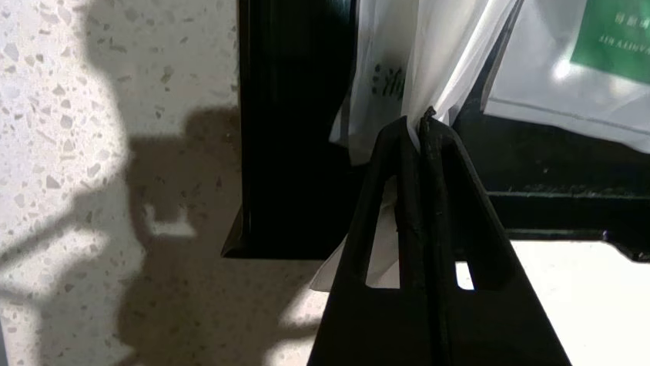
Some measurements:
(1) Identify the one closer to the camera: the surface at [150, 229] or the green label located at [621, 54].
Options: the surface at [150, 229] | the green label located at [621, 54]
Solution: the green label located at [621, 54]
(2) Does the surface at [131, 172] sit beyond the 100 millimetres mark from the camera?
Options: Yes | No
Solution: Yes
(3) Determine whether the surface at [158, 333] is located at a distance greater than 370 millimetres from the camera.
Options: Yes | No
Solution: No
